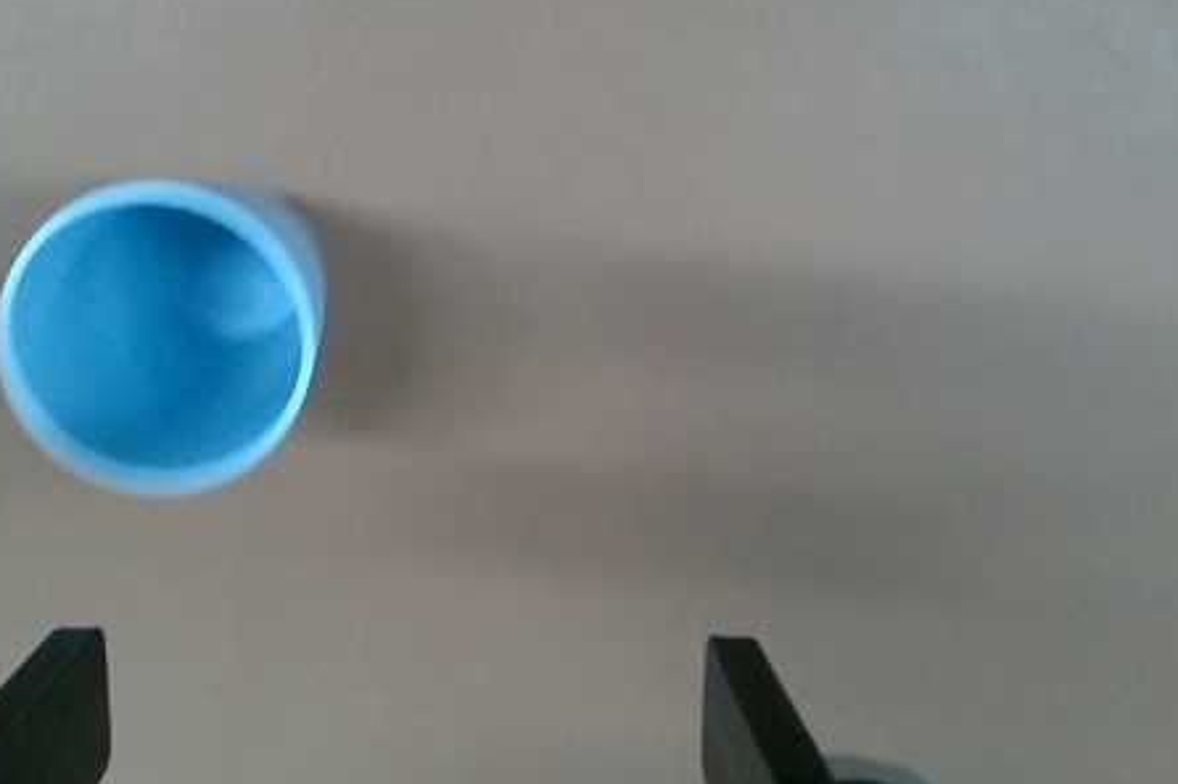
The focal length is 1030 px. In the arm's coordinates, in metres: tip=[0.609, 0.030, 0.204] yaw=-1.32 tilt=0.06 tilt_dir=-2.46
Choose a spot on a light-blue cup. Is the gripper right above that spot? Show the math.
Light-blue cup: at (162, 307)
Where the gripper would land: (431, 355)
Gap right in the image ≈ -0.090 m
Gap up in the image ≈ 0.022 m
Image right, in the arm's axes = (cos(yaw), sin(yaw)) = (cos(-1.32), sin(-1.32)) = (0.248, -0.969)
Image up, in the arm's axes = (-sin(yaw), cos(yaw)) = (0.969, 0.248)
Move = gap right × image right + gap up × image up = -0.090 × (0.248, -0.969) + 0.022 × (0.969, 0.248) = (-0.001, 0.093) m
New position = tip + move = (0.609, 0.030) + (-0.001, 0.093) = (0.608, 0.123) m
Length of the move = √((-0.001)² + 0.093²) = 0.093 m
Lined up (within 0.02 m)? 0.093 ≥ 0.02, so no
